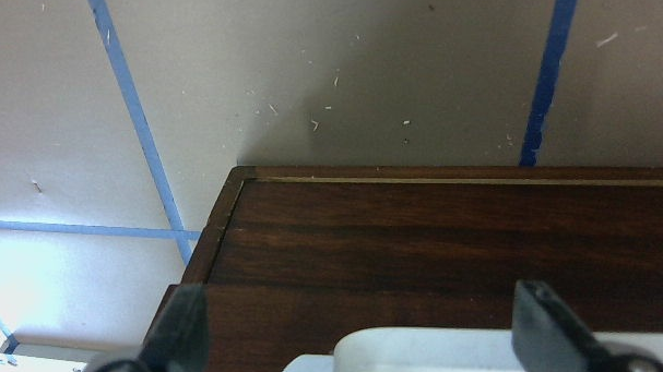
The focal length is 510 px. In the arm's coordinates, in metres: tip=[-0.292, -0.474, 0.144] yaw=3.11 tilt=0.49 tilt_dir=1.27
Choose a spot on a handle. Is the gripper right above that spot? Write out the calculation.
Handle: at (363, 339)
Where the gripper would land: (385, 64)
Error right in the picture ≈ 0.002 m
Error up in the picture ≈ -0.028 m
Picture right, in the arm's axes = (cos(yaw), sin(yaw)) = (cos(3.11), sin(3.11)) = (-1.000, 0.032)
Picture up, in the arm's axes = (-sin(yaw), cos(yaw)) = (-0.032, -1.000)
Move = error right × picture right + error up × picture up = 0.002 × (-1.000, 0.032) + (-0.028) × (-0.032, -1.000) = (-0.001, 0.028) m
New position = tip + move = (-0.292, -0.474) + (-0.001, 0.028) = (-0.293, -0.446) m
Distance to move = √((-0.001)² + 0.028²) = 0.028 m
Lined up (within 0.02 m)? 0.028 ≥ 0.02, so no
